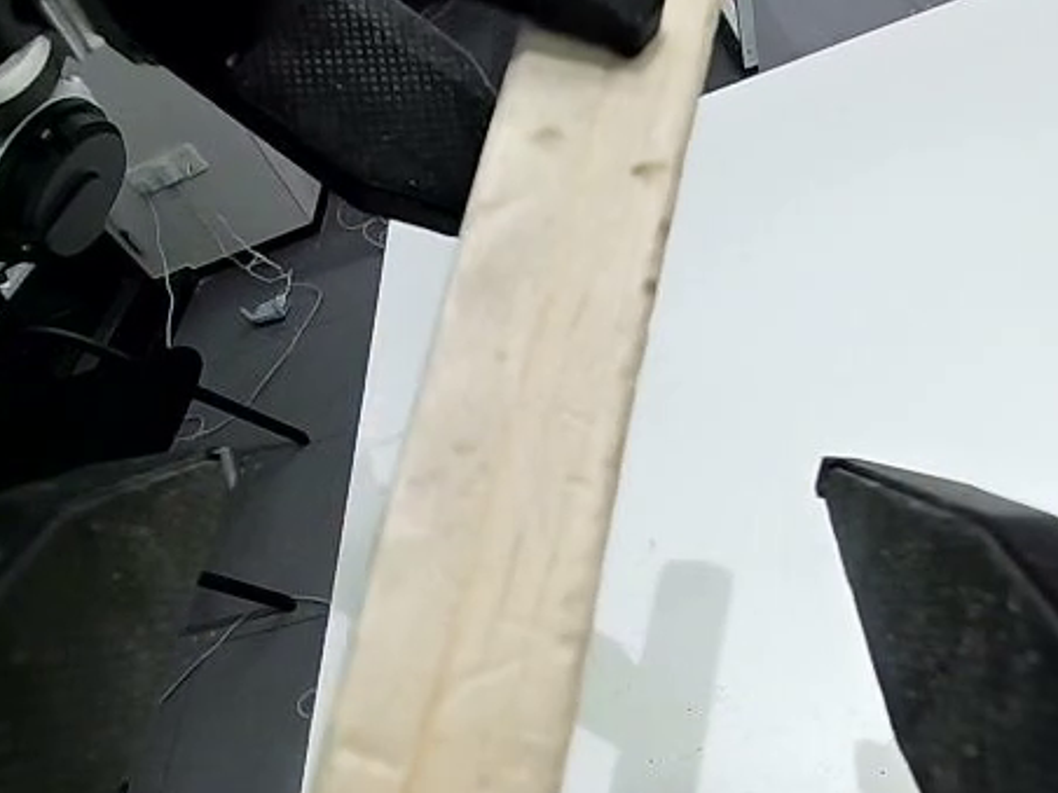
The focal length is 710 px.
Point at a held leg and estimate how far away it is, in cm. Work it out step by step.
Position in the image: (537, 452)
Edge pixels: (429, 365), (631, 406)
Span in the image = √((631 − 429)² + (406 − 365)²) = 206 px
Actual span ≈ 2.3 cm
Depth = focal length × actual span ÷ span in the image = 710 × 2.3 ÷ 206 = 7.9 cm
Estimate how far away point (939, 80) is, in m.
0.54
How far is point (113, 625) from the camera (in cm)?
7.4
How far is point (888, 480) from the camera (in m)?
0.09
